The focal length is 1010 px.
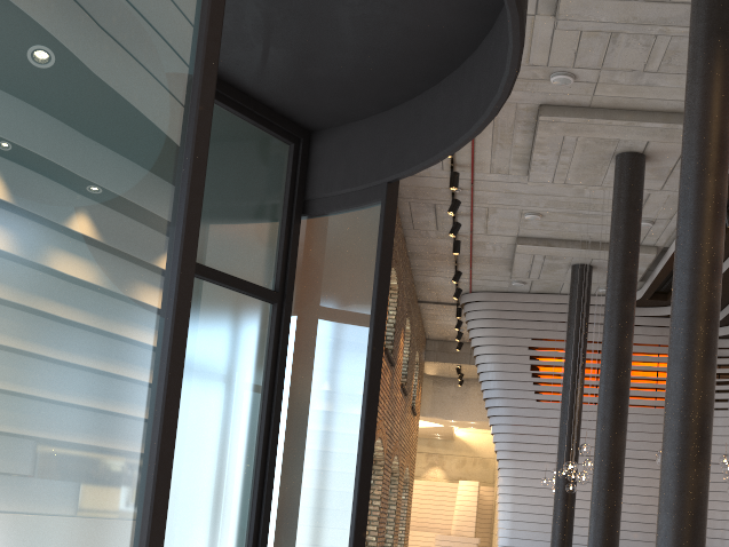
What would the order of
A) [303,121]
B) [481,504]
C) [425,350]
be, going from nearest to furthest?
[303,121], [425,350], [481,504]

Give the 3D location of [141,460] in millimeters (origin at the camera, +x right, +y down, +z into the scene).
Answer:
(-306, 256, 1372)

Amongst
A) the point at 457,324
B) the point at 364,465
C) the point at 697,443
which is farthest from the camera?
the point at 457,324

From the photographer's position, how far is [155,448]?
1.37 meters

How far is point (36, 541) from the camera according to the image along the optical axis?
1.27 meters

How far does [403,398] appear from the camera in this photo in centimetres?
2048

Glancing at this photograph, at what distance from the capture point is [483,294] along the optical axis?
21193 millimetres

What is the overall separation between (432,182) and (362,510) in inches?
462

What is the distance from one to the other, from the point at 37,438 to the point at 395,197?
2.61 metres

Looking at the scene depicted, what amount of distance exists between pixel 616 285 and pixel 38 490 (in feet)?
38.1

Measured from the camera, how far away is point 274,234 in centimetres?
399

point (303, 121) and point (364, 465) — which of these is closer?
point (364, 465)

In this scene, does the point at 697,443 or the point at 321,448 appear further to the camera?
the point at 697,443

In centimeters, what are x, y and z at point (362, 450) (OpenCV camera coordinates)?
(-1, 63, 355)

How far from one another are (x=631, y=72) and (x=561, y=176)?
2939mm

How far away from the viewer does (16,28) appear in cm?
138

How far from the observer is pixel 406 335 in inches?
840

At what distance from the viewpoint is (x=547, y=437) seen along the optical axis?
2037 centimetres

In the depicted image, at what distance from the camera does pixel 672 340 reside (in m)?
7.85

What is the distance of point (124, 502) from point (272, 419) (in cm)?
252

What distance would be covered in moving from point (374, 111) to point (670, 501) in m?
4.84

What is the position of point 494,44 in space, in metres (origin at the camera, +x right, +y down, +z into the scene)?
(0.39, -0.67, 3.11)

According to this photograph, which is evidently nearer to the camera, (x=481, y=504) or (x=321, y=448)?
(x=321, y=448)
